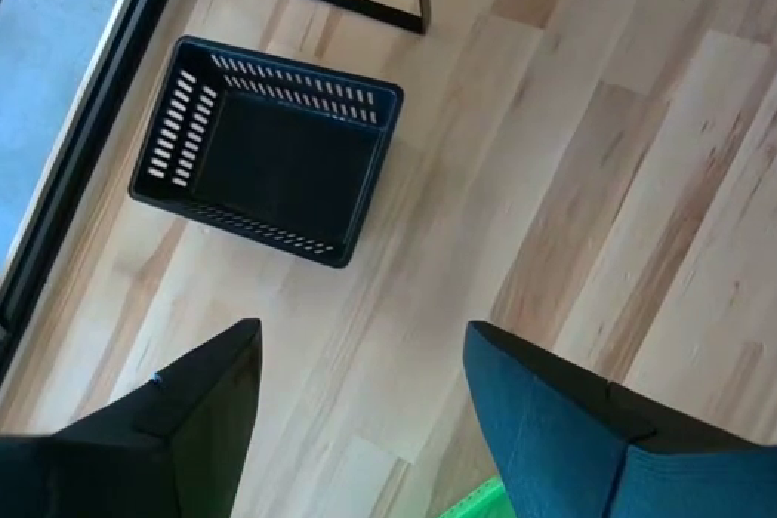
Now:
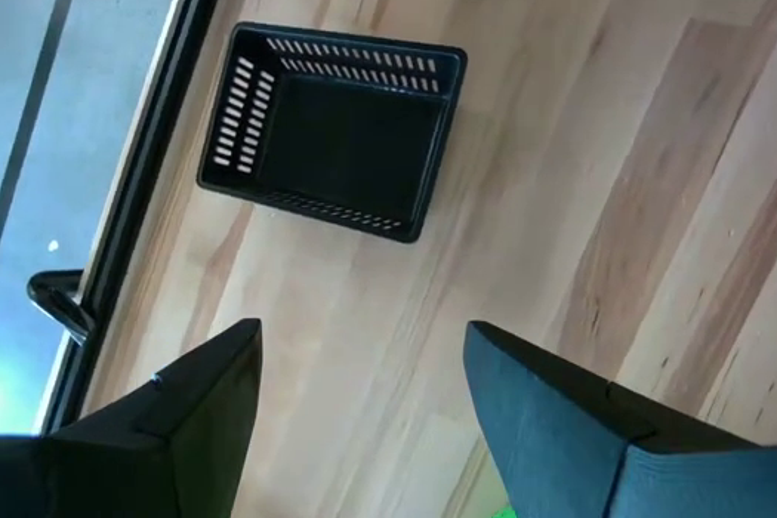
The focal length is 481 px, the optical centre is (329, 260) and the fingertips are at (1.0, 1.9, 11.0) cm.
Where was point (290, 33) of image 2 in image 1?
[235, 52]
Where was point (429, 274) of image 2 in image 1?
[357, 300]
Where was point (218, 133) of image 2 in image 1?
[154, 144]
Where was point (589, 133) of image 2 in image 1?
[510, 177]
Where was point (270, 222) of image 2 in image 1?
[202, 239]
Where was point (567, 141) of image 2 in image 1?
[490, 182]
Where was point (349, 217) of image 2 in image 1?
[282, 239]
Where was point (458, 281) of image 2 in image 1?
[384, 309]
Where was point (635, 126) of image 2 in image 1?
[550, 174]
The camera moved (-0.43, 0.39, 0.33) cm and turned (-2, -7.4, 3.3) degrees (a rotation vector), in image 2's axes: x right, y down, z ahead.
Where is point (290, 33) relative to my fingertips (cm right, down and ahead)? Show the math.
In image 1: (235, 52)
Lens distortion: small
Without the rotation = (235, 52) rotated by (2, 7.4, -3.3) degrees = (285, 40)
Parallax in y = 40 - 33 = 7 px, too small to triangulate
Depth by eye ≈ 30.7 cm
Right of the camera = (x - centre x) · depth / focal length = (290 - 329) · 30.7 / 481 = -2.5 cm
Down from the camera = (y - centre y) · depth / focal length = (33 - 260) · 30.7 / 481 = -14.5 cm
From the fingertips = (right, down, depth) - fingertips = (-2.5, -14.5, 30.7) - (1.0, 1.9, 11.0) = (-3.5, -16.4, 19.7) cm
Would closing now pinch that exact spot? no
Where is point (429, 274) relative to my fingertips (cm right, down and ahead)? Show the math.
In image 1: (357, 300)
Lens distortion: small
Without the rotation = (357, 300) rotated by (2, 7.4, -3.3) degrees = (422, 280)
Parallax in x = 422 - 429 = -7 px, too small to triangulate
Depth by eye ≈ 32.6 cm
Right of the camera = (x - centre x) · depth / focal length = (429 - 329) · 32.6 / 481 = 6.8 cm
Down from the camera = (y - centre y) · depth / focal length = (274 - 260) · 32.6 / 481 = 0.9 cm
From the fingertips = (right, down, depth) - fingertips = (6.8, 0.9, 32.6) - (1.0, 1.9, 11.0) = (5.8, -1.0, 21.6) cm
Would closing now pinch that exact spot? no
